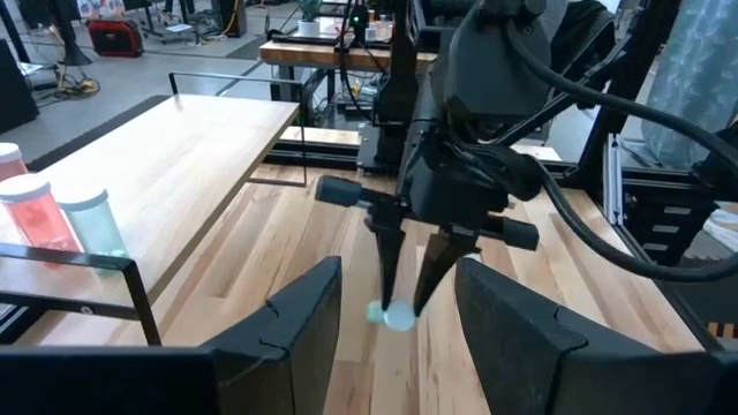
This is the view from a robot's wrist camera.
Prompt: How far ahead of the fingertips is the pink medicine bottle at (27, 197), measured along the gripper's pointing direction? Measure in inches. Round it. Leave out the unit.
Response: 5

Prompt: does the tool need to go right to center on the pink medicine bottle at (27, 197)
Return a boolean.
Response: False

